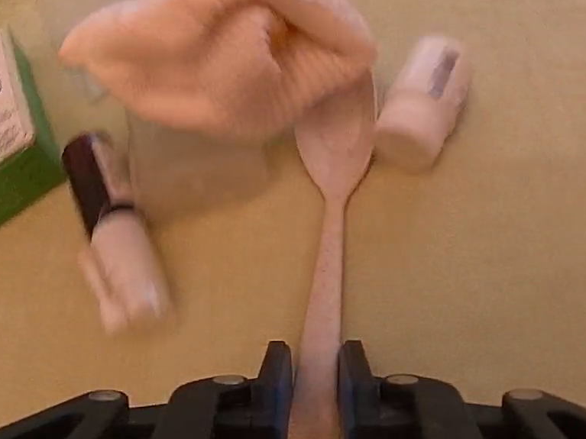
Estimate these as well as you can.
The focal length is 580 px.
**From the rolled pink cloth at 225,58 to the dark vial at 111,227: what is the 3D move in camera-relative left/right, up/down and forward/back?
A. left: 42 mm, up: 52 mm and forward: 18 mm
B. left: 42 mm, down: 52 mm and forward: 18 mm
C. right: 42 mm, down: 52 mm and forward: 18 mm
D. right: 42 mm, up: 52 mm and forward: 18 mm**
B

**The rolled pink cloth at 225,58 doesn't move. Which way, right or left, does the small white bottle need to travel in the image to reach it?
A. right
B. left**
B

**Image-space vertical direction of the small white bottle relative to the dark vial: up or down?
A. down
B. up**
B

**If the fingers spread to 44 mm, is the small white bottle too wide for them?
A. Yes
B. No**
B

